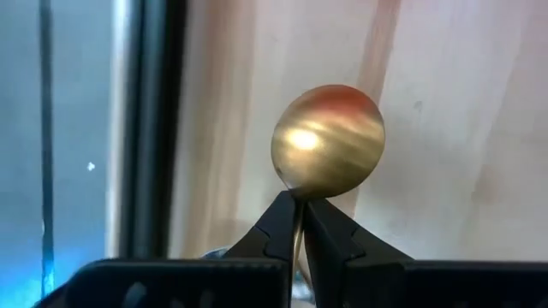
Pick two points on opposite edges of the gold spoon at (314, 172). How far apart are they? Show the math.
Physical size ≈ 3.2 cm
Edge pixels: (271, 140), (342, 193)
Apparent size = sqrt((342 - 271)^2 + (193 - 140)^2) = 89 px
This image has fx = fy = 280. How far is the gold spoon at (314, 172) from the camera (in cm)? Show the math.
Depth = focal length * physical size / apparent size = 280 * 3.2 / 89 = 10.1 cm
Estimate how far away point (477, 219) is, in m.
0.12
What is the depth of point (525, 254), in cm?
11.2
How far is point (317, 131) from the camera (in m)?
0.09
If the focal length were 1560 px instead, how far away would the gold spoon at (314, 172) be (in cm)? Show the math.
Depth = focal length * physical size / apparent size = 1560 * 3.2 / 89 = 56.1 cm
